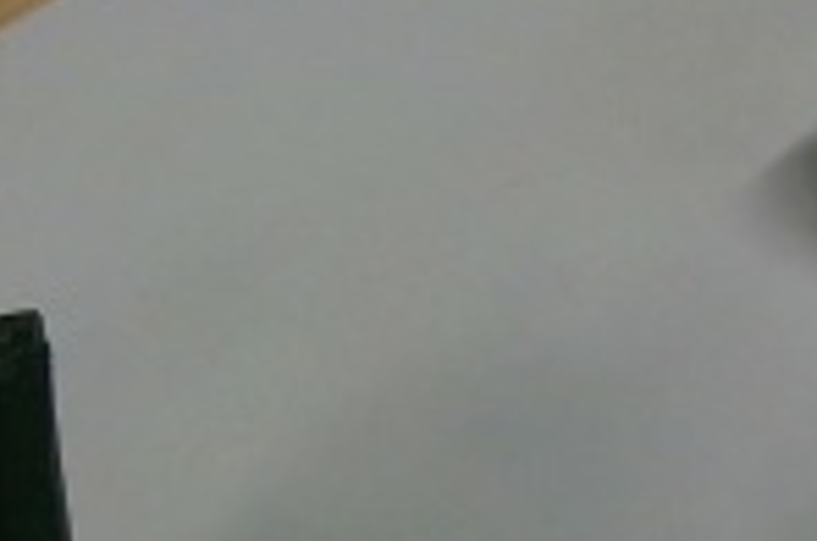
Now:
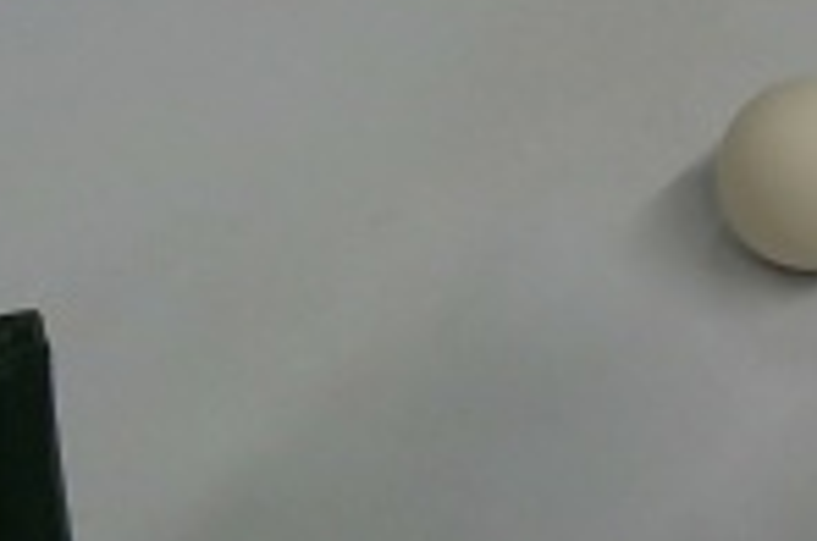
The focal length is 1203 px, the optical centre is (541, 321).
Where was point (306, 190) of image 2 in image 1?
[439, 157]
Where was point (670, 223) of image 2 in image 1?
[778, 194]
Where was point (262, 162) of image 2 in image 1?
[398, 131]
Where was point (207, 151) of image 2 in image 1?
[347, 120]
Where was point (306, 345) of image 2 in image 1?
[442, 294]
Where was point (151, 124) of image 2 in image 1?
[296, 94]
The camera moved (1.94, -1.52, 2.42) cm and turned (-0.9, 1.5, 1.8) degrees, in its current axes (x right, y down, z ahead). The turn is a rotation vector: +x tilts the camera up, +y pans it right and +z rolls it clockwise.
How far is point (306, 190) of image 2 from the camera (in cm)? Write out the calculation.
Match in image 1: (439, 157)
Lens distortion: small
Corrected for the turn = (439, 157) rotated by (0.9, -1.5, -1.8) degrees = (402, 141)
Parallax in x = 402 - 306 = 96 px
Pixels from centre = 402 - 541 = -139 px
Depth = (focal length * move right - pixels from centre * move ahead) / parallax = (1203 * 1.94 - (-139) * 2.42) / 96 = (2333.82 - (-336.38)) / 96 = 2670.2 / 96 = 27.8 cm
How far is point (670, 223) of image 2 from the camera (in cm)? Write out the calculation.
Match in image 1: (778, 194)
Lens distortion: small
Corrected for the turn = (778, 194) rotated by (0.9, -1.5, -1.8) degrees = (741, 169)
Parallax in x = 741 - 670 = 71 px
Pixels from centre = 741 - 541 = 200 px
Depth = (focal length * move right - pixels from centre * move ahead) / parallax = (1203 * 1.94 - 200 * 2.42) / 71 = (2333.82 - 484) / 71 = 1849.82 / 71 = 26.1 cm
